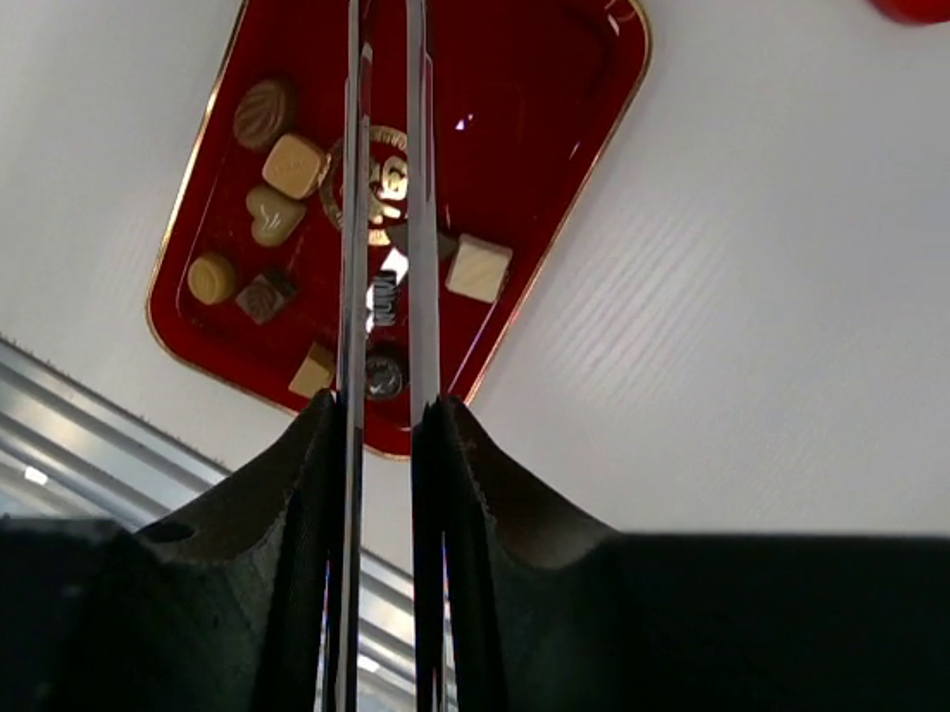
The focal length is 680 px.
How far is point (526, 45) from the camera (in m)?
0.29
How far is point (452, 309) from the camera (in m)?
0.33
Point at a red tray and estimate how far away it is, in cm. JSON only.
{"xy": [542, 40], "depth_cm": 29.3}
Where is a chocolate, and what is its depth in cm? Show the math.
Pixel: (266, 109)
Edges: (238, 139), (291, 87)
Size in the image = √((291 - 238)² + (139 - 87)²) = 74 px
Real size ≈ 3.4 cm
Distance = focal length × real size / size in the image = 680 × 3.4 / 74 = 31.2 cm
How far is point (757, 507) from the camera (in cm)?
35.0
